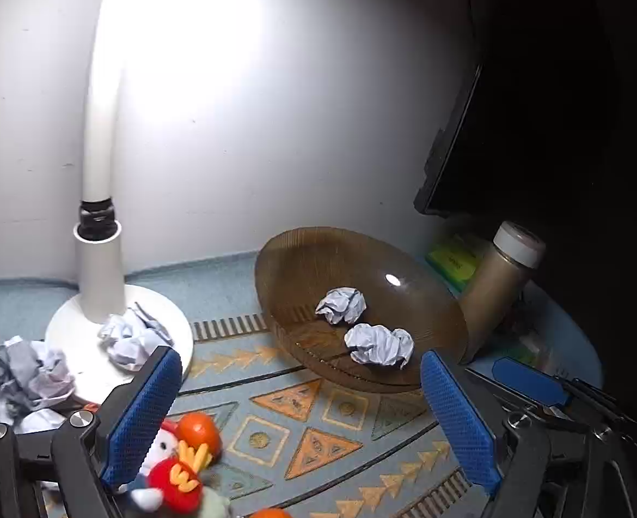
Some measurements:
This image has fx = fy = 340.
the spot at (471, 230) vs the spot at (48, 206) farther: The spot at (471, 230)
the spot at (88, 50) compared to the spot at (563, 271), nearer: The spot at (88, 50)
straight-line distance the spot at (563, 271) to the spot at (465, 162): 35.6 cm
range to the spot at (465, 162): 37.9 cm
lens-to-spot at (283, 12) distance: 27.8 cm
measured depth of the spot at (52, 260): 29.4 cm
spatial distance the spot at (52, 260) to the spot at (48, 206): 6.9 cm
